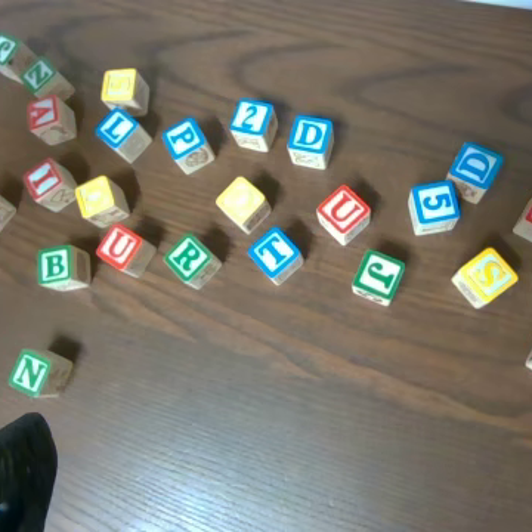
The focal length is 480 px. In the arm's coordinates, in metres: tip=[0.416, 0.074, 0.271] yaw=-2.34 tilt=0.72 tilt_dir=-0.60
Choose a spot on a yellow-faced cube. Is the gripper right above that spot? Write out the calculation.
Yellow-faced cube: pixel (485, 278)
Where the gripper would land: (336, 412)
Gap right in the image ~ 0.107 m
Gap up in the image ~ 0.091 m
Image right, in the arm's axes = (cos(yaw), sin(yaw)) = (cos(-2.34), sin(-2.34)) = (-0.696, -0.718)
Image up, in the arm's axes = (-sin(yaw), cos(yaw)) = (0.718, -0.696)
Move = gap right * image right + gap up * image up = 0.107 * (-0.696, -0.718) + 0.091 * (0.718, -0.696) = (-0.009, -0.140) m
Goal = tip + move = (0.416, 0.074) + (-0.009, -0.140) = (0.407, -0.066) m
Length of the move = sqrt((-0.009)**2 + (-0.140)**2) = 0.140 m
Lined up (within 0.02 m)? 0.140 >= 0.02, so no
